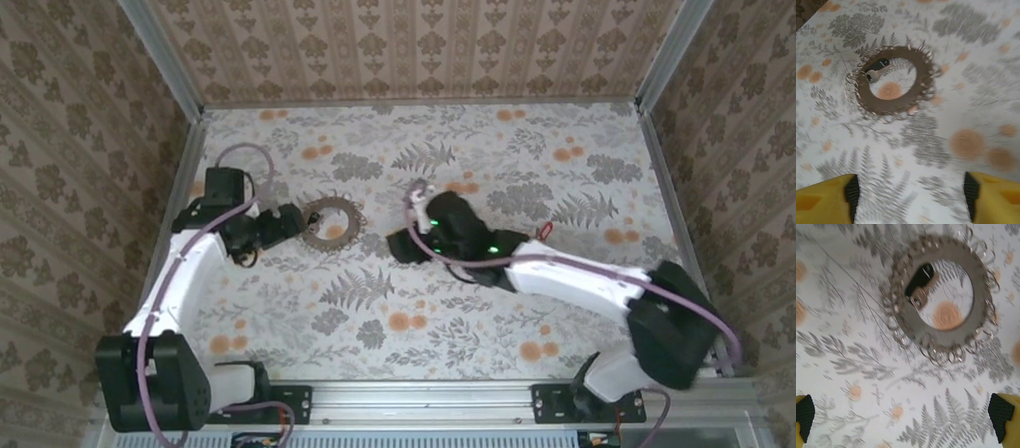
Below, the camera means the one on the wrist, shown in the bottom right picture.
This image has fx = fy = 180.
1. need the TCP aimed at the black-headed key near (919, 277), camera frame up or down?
up
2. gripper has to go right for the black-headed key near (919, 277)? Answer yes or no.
Yes.
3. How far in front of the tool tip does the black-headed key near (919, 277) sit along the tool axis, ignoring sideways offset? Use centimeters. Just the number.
14.8
